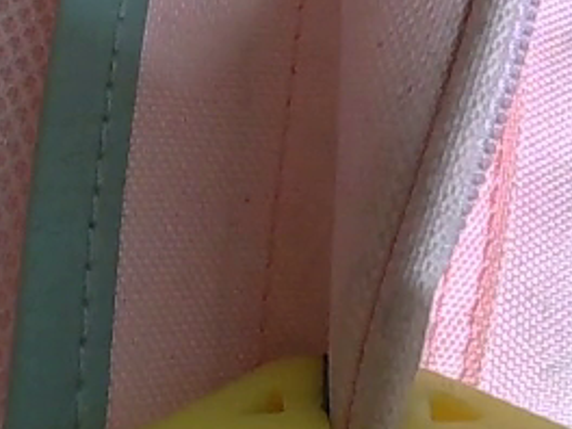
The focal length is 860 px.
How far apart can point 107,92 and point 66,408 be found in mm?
39

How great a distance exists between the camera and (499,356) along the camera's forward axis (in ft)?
0.365

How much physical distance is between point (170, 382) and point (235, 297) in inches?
0.52

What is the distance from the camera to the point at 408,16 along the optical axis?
0.289ft

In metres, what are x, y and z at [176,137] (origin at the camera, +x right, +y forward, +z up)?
(-0.014, 0.110, 0.010)

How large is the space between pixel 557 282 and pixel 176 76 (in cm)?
5.6

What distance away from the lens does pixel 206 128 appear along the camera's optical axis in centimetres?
11.0

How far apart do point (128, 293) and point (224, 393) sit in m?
0.028

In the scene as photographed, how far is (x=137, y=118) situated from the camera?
10.9 cm

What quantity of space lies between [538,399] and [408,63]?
0.165 ft

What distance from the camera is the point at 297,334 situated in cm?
10.5

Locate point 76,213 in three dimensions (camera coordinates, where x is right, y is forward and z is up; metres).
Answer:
(-0.026, 0.108, 0.000)

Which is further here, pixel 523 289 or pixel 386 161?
pixel 523 289

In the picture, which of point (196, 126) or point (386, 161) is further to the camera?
point (196, 126)

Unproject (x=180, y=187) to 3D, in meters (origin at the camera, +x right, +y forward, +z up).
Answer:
(-0.013, 0.110, 0.004)

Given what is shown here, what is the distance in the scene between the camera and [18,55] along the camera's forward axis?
111 mm

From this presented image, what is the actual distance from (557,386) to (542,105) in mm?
37

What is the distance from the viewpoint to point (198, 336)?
111 mm

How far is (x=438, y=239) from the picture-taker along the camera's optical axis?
8.2 centimetres

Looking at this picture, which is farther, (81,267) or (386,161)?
(81,267)

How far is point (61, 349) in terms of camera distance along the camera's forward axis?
4.24 inches
